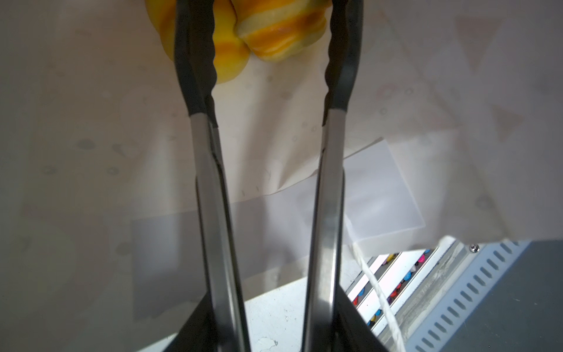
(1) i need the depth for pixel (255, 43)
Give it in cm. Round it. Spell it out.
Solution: Fifteen centimetres.
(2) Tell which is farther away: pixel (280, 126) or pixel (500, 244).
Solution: Pixel (500, 244).
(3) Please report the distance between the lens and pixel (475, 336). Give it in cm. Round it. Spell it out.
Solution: Twenty-three centimetres.
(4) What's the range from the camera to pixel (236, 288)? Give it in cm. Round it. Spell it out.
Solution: Six centimetres.
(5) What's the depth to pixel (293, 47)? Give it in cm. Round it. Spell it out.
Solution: Fifteen centimetres.
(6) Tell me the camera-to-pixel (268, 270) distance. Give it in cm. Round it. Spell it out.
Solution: Twenty centimetres.
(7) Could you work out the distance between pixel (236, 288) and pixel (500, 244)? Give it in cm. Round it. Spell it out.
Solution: Thirty-one centimetres.
